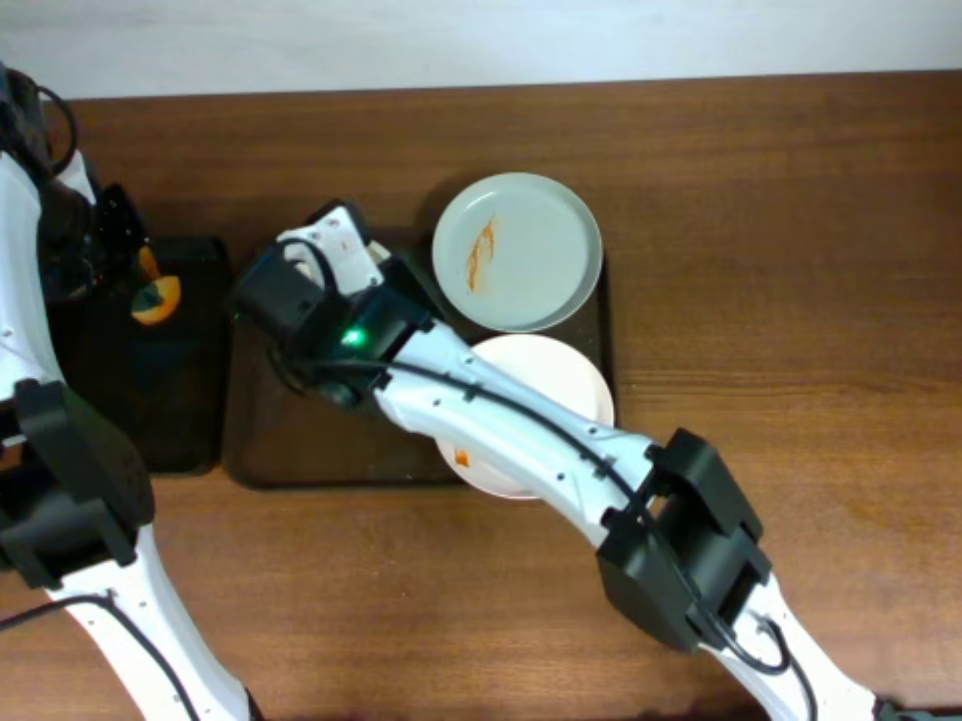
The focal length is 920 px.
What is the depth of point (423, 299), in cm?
75.1
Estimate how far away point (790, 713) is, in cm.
63.5
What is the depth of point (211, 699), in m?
0.645
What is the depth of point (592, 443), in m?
0.533
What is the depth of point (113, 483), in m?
0.535
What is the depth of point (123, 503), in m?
0.546
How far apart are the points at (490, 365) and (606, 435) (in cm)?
8.8
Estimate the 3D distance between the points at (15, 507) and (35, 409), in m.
0.079
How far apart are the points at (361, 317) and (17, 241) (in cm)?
21.7
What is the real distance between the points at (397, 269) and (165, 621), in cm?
31.4
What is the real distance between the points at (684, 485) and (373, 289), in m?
0.241
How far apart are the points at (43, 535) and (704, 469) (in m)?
0.390
